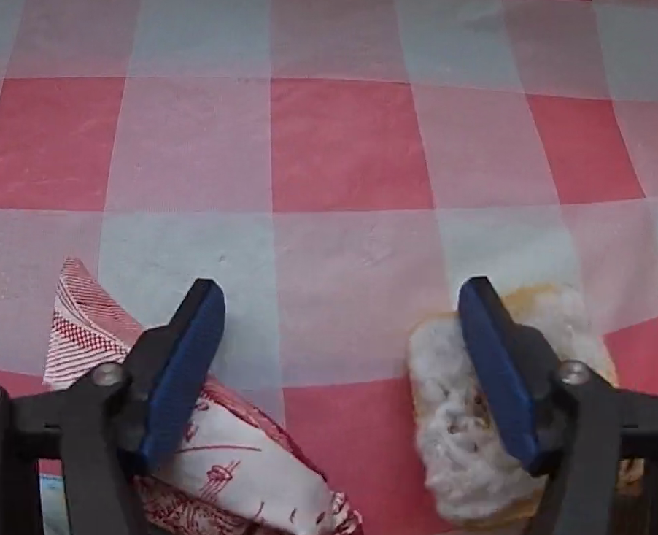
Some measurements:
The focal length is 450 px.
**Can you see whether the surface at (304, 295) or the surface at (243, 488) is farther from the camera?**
The surface at (304, 295)

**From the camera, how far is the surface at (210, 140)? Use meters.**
0.146 m

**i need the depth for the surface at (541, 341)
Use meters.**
0.093 m

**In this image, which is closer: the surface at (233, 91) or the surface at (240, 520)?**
The surface at (240, 520)

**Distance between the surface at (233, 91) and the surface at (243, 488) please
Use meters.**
0.130 m

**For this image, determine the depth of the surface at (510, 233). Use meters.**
0.155 m

